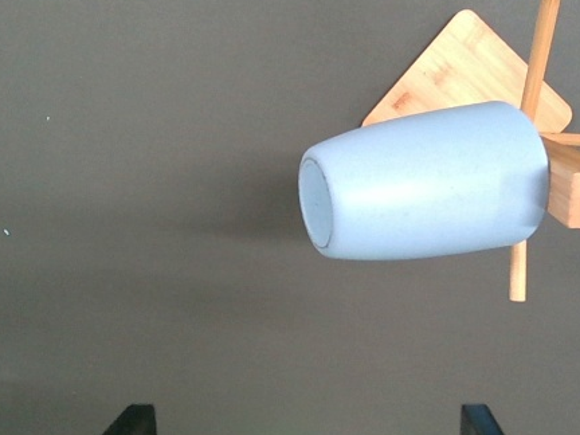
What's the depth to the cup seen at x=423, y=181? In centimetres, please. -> ~22.6cm
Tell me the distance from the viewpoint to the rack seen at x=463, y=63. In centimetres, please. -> ~50.8cm
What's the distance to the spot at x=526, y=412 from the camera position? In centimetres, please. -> ~60.9cm
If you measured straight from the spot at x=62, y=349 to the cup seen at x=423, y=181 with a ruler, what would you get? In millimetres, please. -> ~593mm
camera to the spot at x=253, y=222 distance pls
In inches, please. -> ~23.3in
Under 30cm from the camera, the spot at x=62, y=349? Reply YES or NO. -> NO
